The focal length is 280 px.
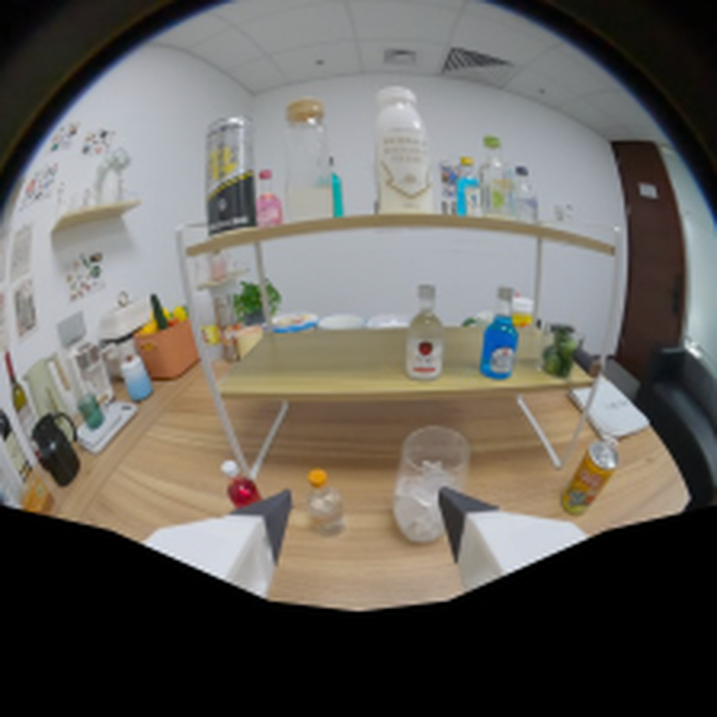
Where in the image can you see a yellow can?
(590, 475)

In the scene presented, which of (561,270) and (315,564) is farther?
(561,270)

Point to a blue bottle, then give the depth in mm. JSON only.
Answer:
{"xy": [500, 344], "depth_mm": 265}

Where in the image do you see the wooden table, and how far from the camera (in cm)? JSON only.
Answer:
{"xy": [369, 552], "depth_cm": 26.2}

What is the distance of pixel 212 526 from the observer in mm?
76

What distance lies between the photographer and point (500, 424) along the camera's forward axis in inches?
17.58

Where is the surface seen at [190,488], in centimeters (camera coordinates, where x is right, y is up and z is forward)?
(-26.1, -19.8, 34.3)

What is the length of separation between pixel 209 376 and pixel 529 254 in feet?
7.633

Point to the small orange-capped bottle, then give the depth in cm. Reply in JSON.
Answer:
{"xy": [324, 507], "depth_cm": 26.3}

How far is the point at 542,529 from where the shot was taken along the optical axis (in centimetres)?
6.4

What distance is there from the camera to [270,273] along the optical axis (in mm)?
2040

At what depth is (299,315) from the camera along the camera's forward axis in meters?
0.740

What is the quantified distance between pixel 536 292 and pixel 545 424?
239 mm

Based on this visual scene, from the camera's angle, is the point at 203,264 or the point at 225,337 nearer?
the point at 225,337

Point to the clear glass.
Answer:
(430, 481)

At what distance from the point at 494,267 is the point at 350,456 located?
2.013 m

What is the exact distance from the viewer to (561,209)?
158.1 centimetres

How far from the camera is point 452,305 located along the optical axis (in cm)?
205.5

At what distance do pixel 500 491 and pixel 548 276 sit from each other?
2.265 metres

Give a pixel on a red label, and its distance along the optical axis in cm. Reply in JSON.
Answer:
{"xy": [424, 340], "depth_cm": 27.2}

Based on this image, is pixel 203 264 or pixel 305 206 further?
pixel 203 264

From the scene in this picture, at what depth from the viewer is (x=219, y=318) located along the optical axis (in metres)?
0.713

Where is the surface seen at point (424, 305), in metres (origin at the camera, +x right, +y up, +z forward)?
(0.065, 0.055, 0.271)
